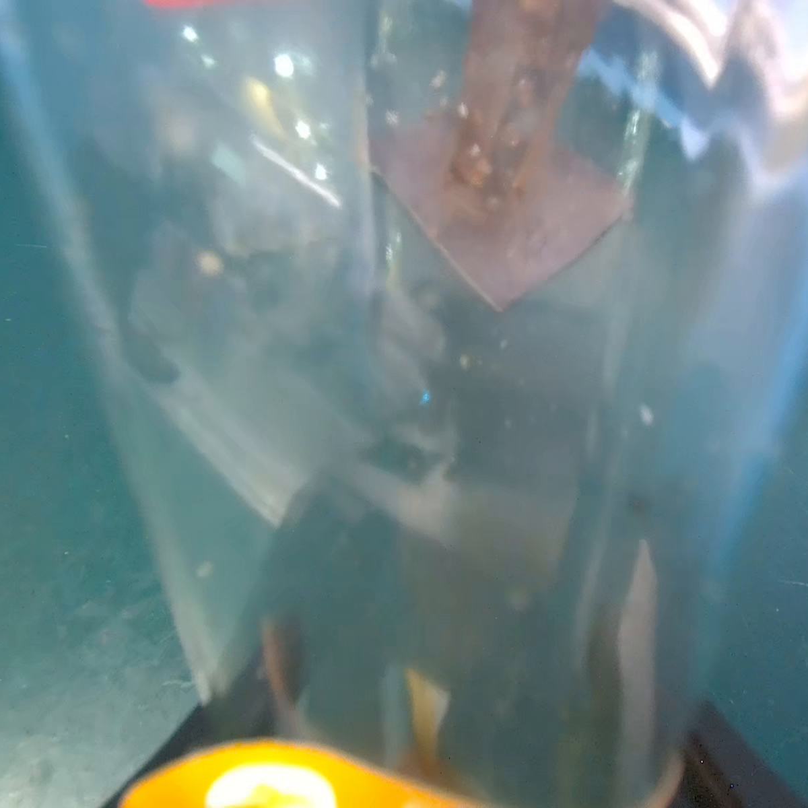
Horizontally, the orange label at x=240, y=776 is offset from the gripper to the left.
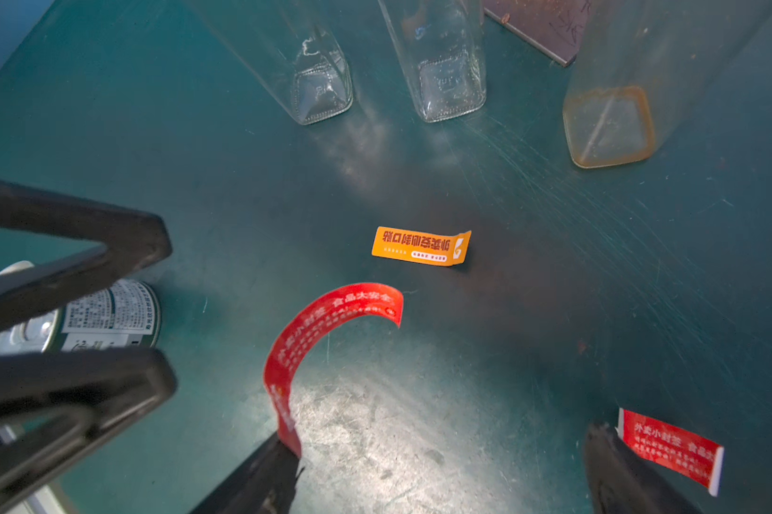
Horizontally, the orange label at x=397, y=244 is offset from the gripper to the left.
